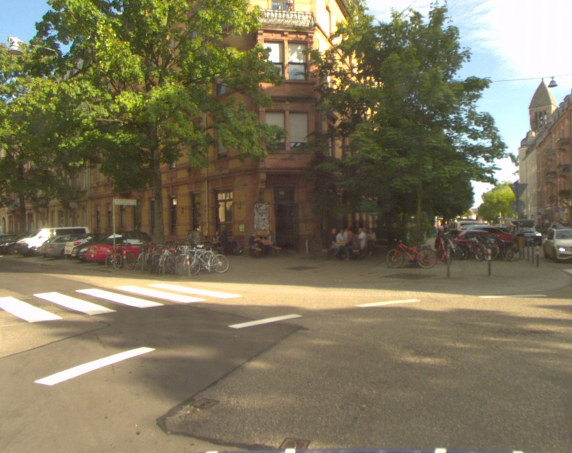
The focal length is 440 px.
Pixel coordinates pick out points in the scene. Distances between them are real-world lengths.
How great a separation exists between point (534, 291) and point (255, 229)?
14.7 metres

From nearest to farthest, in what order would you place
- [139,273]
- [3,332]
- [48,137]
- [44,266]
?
[3,332]
[139,273]
[48,137]
[44,266]

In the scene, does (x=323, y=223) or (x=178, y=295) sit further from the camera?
(x=323, y=223)

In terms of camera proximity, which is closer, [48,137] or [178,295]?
[178,295]

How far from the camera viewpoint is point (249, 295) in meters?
11.7

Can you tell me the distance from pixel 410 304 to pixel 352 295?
1.65m

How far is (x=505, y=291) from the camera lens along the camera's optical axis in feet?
35.9

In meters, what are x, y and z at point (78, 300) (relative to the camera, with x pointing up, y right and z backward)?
(-1.79, -5.07, -10.90)

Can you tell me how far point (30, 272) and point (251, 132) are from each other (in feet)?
37.2

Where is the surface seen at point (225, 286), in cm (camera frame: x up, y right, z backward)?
(-179, -182, -1332)

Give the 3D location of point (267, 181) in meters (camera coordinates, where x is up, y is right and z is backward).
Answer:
(2.35, -0.96, -23.56)

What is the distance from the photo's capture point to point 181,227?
28.6 m

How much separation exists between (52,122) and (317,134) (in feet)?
39.5

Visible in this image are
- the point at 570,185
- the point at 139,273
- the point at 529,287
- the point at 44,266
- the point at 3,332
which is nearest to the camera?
the point at 3,332

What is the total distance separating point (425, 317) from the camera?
7.91 meters

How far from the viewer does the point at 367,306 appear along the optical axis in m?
9.33

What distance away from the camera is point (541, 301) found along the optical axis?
952 centimetres

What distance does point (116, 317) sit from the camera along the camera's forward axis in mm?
8756

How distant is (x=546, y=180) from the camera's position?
7098 cm

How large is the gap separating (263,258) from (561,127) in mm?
59341

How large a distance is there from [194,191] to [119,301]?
17.1 meters

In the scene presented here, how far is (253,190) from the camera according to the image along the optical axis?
23.4 metres

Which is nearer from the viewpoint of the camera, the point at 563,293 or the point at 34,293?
the point at 563,293
